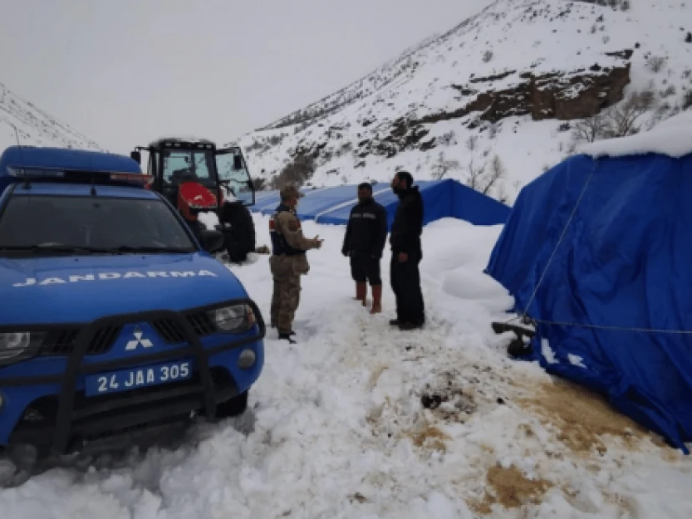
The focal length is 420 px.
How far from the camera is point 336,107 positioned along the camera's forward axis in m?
78.0

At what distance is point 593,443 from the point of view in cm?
297

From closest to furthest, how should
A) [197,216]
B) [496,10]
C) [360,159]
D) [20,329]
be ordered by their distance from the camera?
[20,329]
[197,216]
[360,159]
[496,10]

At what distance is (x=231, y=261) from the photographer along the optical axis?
28.8ft

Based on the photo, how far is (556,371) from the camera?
3920 mm

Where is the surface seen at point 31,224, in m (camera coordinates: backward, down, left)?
(-3.07, -0.27, 2.44)

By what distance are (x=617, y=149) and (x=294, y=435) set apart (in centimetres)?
413

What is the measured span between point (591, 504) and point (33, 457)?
3298 mm

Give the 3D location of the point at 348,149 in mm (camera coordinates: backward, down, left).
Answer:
(-42847, -11219, -101)

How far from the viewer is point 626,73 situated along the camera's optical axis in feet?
116

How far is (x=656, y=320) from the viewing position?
11.7ft

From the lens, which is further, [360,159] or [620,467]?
[360,159]

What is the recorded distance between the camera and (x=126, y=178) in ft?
20.6

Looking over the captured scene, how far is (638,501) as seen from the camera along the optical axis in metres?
2.47

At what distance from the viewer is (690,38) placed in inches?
1544

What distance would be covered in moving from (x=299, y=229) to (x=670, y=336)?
336 centimetres

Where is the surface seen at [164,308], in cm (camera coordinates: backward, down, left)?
(-232, 28, 104)

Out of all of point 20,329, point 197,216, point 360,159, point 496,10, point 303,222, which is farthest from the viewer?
point 496,10

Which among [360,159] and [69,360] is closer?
[69,360]

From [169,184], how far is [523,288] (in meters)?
8.98

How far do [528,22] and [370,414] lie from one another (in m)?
56.4

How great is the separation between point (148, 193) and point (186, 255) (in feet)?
3.76

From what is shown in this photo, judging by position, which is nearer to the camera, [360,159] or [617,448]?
[617,448]
